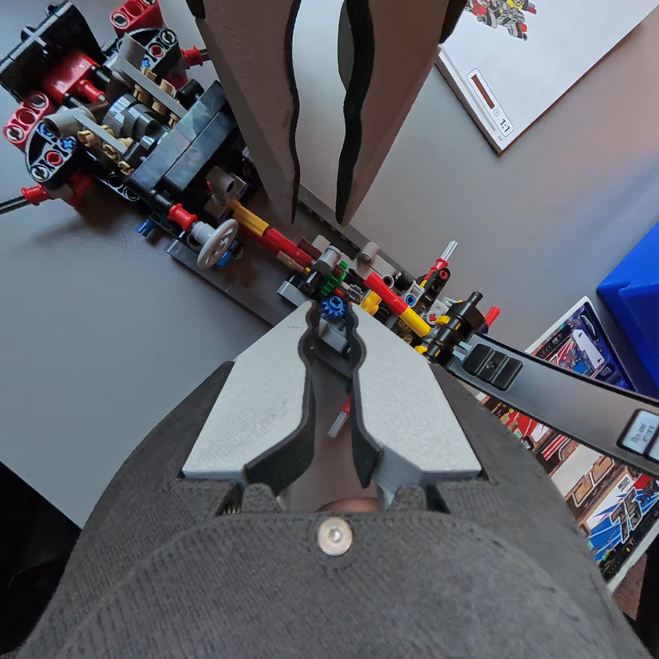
Is the point at (x=512, y=320) out past 4.3 inches from the camera?
[a] Yes [b] No
[a] Yes
If I drew a straight line from the point at (x=512, y=320) to the point at (x=141, y=355), how long would it be?
[a] 4.5 inches [b] 9.1 inches [c] 2.2 inches
[b] 9.1 inches
Estimate the camera's range to the point at (x=406, y=517).
[a] 2.0 inches [b] 3.1 inches [c] 4.6 inches
[a] 2.0 inches
checking depth order, the point at (x=250, y=276) or the point at (x=433, y=53) nearer the camera?
[a] the point at (x=250, y=276) [b] the point at (x=433, y=53)
[b] the point at (x=433, y=53)
How much farther from the viewer is the point at (x=141, y=355) than the point at (x=269, y=74)?
[a] 4.9 inches [b] 1.3 inches [c] 2.5 inches [d] 9.6 inches
[c] 2.5 inches
What's the depth to the point at (x=478, y=60)?
[a] 3.3 inches [b] 2.2 inches [c] 7.7 inches [d] 5.1 inches
[c] 7.7 inches
Please estimate how far the point at (x=478, y=60) lies from the point at (x=250, y=276).
[a] 12.3 inches [b] 8.2 inches
[b] 8.2 inches
